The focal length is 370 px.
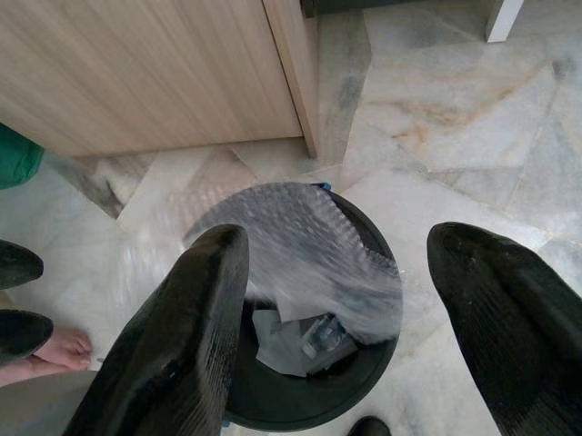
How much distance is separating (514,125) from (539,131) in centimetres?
4.6

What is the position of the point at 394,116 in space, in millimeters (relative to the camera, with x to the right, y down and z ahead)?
(221, -219, 793)

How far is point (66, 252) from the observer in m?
0.87

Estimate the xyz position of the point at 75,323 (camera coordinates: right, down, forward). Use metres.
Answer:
(-0.475, 0.232, 0.812)

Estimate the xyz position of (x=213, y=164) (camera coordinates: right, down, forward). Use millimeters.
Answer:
(-181, -123, 851)

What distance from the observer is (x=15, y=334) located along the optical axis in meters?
0.16

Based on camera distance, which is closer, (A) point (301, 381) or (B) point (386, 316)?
(B) point (386, 316)

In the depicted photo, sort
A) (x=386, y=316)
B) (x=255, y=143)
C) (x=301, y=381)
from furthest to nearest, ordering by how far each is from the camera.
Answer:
(x=255, y=143) > (x=301, y=381) > (x=386, y=316)

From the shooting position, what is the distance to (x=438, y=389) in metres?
0.62

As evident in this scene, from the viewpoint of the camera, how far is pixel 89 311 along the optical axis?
0.81 metres

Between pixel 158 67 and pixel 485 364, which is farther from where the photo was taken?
pixel 158 67

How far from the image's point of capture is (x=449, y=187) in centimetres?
71.9

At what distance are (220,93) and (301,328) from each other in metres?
0.43

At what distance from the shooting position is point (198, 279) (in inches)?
2.66

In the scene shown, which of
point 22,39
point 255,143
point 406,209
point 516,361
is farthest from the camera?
point 255,143

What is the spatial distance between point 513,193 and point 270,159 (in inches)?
19.23

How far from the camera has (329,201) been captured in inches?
17.54

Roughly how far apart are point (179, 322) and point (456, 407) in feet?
2.23

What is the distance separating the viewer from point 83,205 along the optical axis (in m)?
0.90

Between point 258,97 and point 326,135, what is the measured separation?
240 mm

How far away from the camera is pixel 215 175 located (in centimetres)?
84.1

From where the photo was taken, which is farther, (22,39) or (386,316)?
(22,39)

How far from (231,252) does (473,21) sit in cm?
97.8
